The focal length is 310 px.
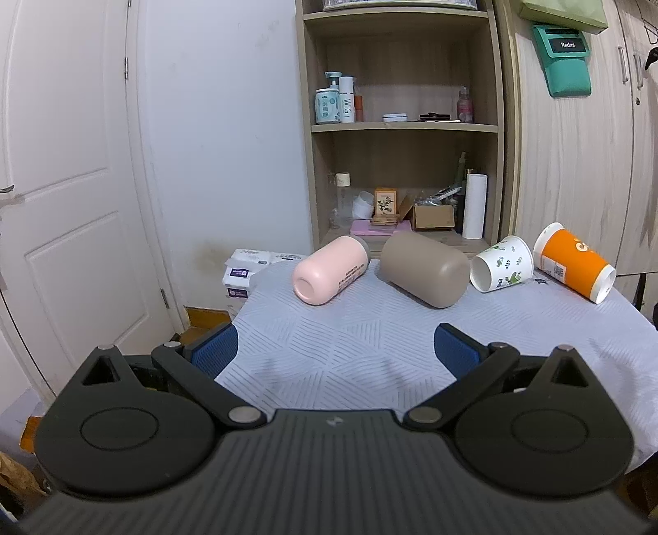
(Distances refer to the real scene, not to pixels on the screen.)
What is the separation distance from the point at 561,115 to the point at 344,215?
2.237 feet

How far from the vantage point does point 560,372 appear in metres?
0.078

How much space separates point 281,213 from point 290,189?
0.106 m

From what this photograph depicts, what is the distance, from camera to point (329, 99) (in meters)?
0.678

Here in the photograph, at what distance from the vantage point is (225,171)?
45.80 inches

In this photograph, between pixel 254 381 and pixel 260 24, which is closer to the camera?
pixel 254 381

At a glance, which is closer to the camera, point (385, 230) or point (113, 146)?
point (385, 230)

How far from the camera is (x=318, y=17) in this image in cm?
58.2

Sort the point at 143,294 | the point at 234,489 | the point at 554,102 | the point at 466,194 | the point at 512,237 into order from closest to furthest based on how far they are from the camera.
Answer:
1. the point at 234,489
2. the point at 512,237
3. the point at 554,102
4. the point at 466,194
5. the point at 143,294

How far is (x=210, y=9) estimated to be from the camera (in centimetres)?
88.5

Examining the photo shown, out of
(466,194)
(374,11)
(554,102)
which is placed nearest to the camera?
(554,102)

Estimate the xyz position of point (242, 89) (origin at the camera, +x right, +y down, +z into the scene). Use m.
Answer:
(-0.345, -0.637, 1.021)

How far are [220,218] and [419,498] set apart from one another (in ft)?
4.344

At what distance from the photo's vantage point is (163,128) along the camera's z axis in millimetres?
1115

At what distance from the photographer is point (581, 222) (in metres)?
0.580

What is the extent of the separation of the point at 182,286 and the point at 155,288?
0.170 m

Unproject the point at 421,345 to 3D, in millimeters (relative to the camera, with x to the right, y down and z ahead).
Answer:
(93, 95, 303)

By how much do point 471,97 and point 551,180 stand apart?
397mm

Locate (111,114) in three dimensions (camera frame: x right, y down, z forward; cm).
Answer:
(-89.6, -56.9, 90.5)

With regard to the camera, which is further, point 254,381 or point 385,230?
point 385,230

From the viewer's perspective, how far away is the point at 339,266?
38.6cm

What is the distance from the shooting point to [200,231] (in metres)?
1.290

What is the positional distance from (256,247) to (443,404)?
49.70 inches
